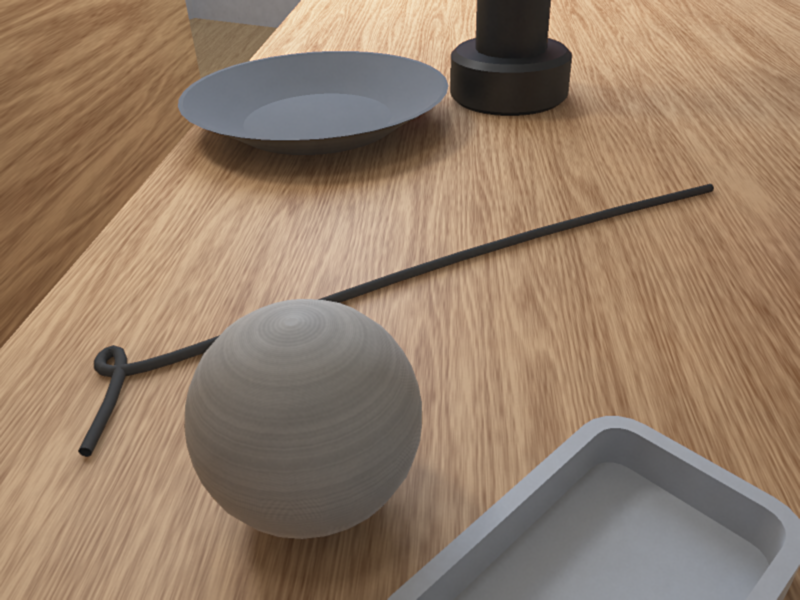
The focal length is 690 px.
In terms of distance to the camera, between the surface at (582, 57) and the ball at (303, 418) the larger belongs to the surface at (582, 57).
The distance from the camera to the plate at (313, 100) comes out to 507 mm.
A string stretched from the ball at (303, 418) to the plate at (313, 100) would measure 385 mm.
The depth of the surface at (564, 458) is 202 mm.
Of the two, the surface at (750, 116) and the surface at (288, 230), the one nearest the camera is the surface at (288, 230).
